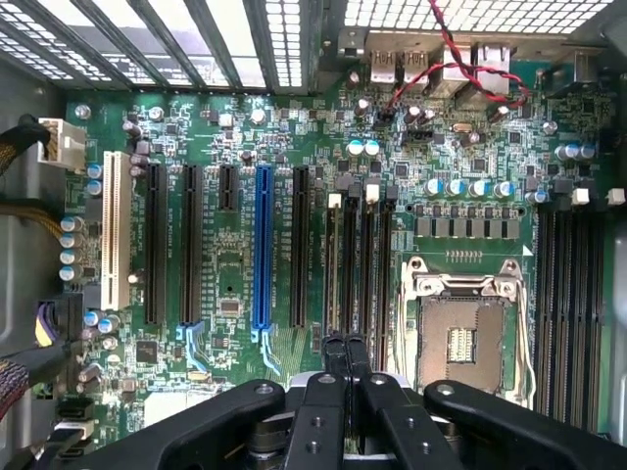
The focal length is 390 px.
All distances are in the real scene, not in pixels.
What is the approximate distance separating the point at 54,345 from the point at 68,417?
0.075 metres

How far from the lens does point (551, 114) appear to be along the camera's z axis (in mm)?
225

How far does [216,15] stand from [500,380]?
0.235 metres

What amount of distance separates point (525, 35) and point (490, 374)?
18.3 centimetres

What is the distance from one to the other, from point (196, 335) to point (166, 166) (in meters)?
0.097

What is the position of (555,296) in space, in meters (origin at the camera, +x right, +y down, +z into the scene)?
(0.142, 0.033, 0.223)

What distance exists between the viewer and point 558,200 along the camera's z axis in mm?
207

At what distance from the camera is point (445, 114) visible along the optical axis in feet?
0.731

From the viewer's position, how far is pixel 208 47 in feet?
0.550

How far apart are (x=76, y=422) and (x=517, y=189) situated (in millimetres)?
288

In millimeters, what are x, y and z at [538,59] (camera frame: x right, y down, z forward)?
(124, -99, 209)

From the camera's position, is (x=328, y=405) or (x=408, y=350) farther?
(x=408, y=350)

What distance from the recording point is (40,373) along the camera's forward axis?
0.511ft

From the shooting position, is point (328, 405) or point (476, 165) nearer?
point (328, 405)

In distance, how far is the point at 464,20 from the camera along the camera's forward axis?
0.176m

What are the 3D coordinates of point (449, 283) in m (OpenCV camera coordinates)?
(0.078, 0.025, 0.221)

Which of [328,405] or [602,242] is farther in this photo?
[602,242]

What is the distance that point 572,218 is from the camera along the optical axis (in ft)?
0.725

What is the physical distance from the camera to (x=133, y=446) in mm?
76

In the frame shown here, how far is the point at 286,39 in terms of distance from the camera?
0.157 meters

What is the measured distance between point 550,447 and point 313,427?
49 mm
